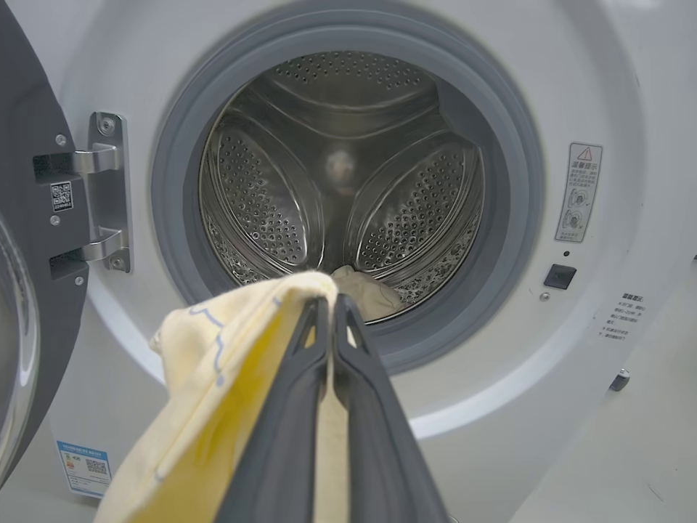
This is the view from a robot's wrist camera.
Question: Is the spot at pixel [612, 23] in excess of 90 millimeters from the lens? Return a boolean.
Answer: true

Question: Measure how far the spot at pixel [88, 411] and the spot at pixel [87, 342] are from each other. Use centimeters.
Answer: 8.7

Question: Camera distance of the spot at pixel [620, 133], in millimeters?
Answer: 262

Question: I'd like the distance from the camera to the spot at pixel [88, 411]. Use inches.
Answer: 13.7

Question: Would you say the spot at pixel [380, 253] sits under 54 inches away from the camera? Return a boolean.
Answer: true

